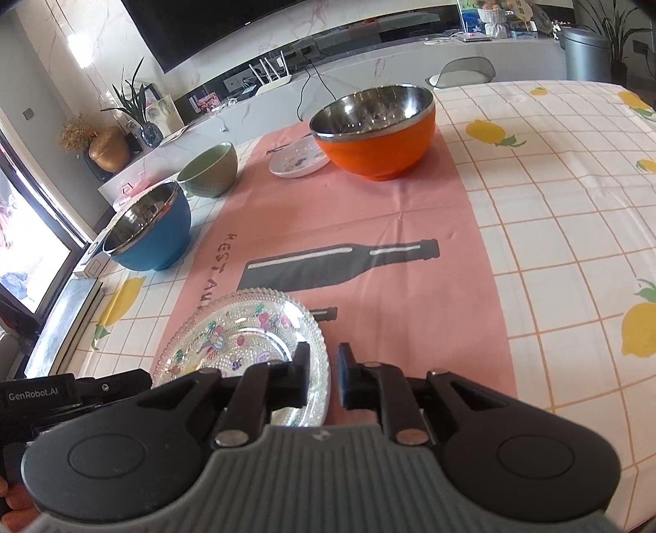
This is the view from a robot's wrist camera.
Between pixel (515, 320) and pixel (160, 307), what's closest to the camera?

Pixel (515, 320).

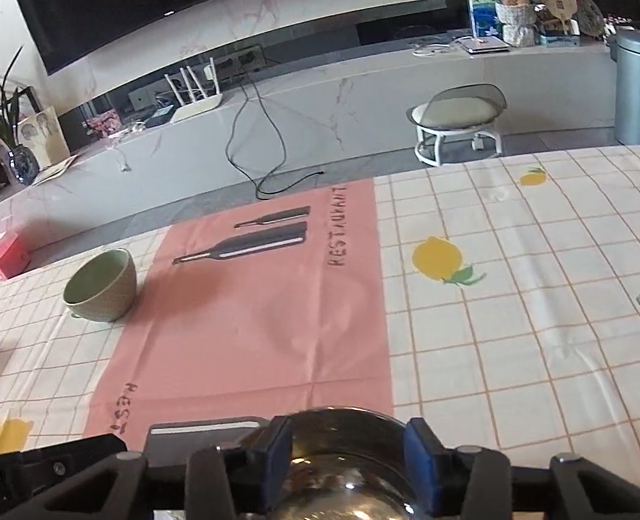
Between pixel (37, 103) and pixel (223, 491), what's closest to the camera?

Pixel (223, 491).

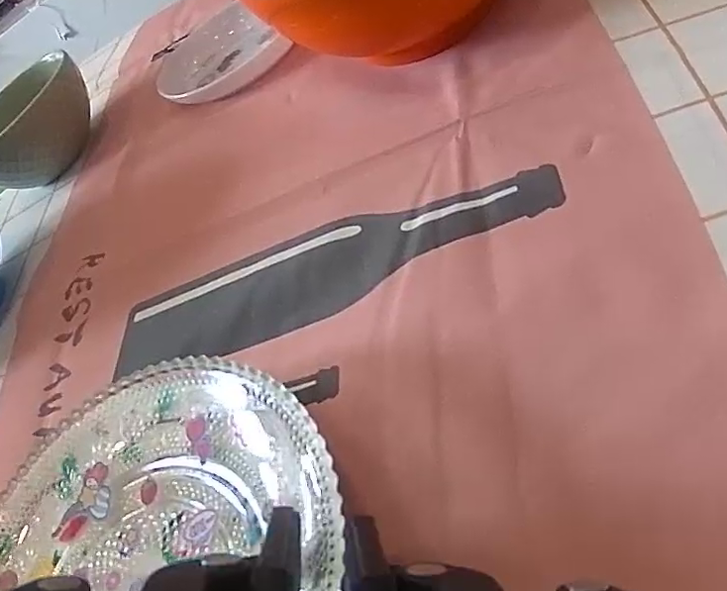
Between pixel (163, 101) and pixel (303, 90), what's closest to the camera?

Pixel (303, 90).

